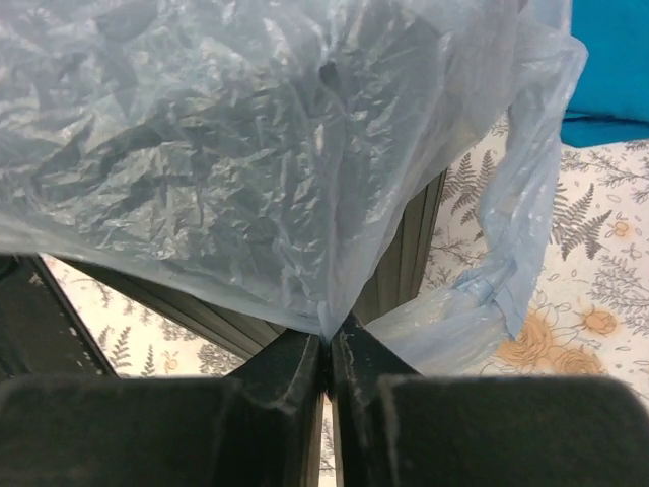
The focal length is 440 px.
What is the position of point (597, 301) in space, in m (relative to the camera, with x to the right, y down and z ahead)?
(0.197, 0.042, 0.310)

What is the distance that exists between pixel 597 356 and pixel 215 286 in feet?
0.948

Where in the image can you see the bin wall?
(403, 254)

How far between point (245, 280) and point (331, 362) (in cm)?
3.4

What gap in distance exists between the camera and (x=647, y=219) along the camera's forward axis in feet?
1.095

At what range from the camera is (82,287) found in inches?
15.61

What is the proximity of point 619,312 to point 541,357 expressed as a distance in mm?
66

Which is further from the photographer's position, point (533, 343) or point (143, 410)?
point (533, 343)

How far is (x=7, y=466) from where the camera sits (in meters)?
0.030

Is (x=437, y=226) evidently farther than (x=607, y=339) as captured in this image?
Yes

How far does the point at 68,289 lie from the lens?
398 mm

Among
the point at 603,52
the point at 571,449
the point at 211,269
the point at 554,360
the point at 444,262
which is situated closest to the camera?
the point at 571,449

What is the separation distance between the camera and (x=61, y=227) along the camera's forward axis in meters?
0.100

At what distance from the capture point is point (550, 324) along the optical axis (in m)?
0.309

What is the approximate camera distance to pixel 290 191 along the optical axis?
0.340 feet

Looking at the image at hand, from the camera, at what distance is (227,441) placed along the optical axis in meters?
0.031

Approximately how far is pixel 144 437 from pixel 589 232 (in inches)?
14.86

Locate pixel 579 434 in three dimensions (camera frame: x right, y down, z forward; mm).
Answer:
(18, 14, 31)
